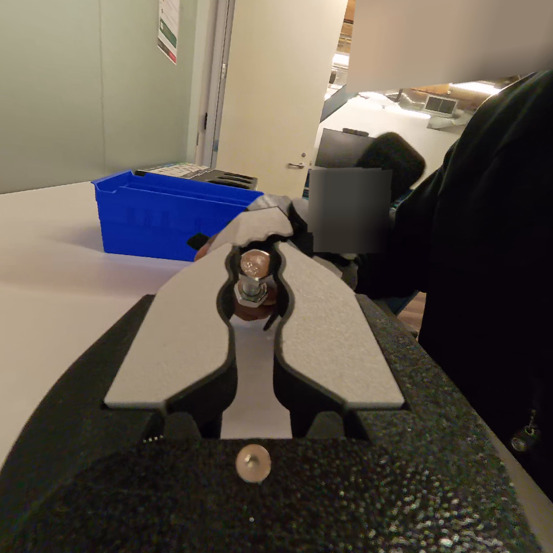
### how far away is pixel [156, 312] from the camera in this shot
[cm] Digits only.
8.6

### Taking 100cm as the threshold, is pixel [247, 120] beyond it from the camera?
yes

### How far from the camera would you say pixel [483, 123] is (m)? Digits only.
0.313

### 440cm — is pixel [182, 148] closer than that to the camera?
yes

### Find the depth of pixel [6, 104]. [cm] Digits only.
53.4

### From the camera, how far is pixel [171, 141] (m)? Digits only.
1.567

